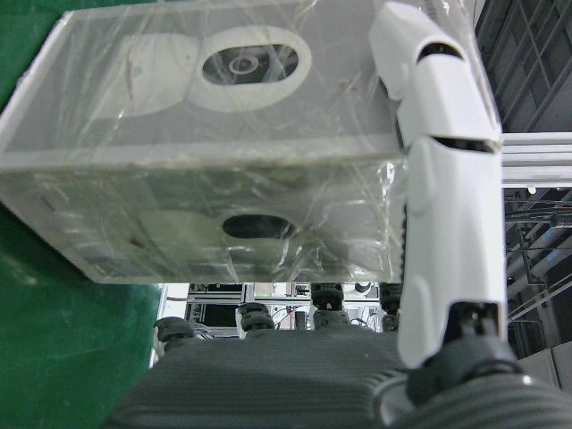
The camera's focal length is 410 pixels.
Of the spot at column 93, row 314 and the box located at column 215, row 152, which one is farther from the camera? Answer in JSON.
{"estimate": "spot at column 93, row 314"}
Of the spot at column 102, row 180 and the spot at column 224, row 260, which one is farther from the camera? Answer in JSON.
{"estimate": "spot at column 224, row 260"}
Of the spot at column 148, row 214 and the spot at column 10, row 241, which one is farther from the camera? Answer in JSON.
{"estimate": "spot at column 10, row 241"}
what is distance between the box located at column 215, row 152 and the spot at column 130, row 193
Answer in m. Answer in JSON.
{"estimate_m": 0.03}
Depth reading at the spot at column 130, row 193? Answer in m. Answer in JSON.
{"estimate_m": 0.12}
Does the spot at column 256, row 39 lie beyond 0.057 metres of the camera? Answer in JSON.
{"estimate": true}
